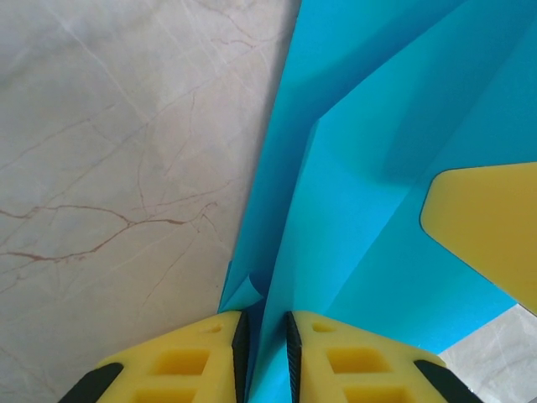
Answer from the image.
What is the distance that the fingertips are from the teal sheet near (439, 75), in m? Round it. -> 0.08
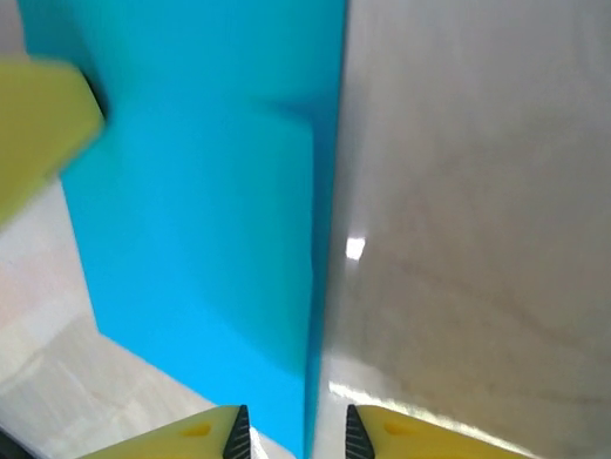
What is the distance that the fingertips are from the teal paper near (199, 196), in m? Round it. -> 0.05
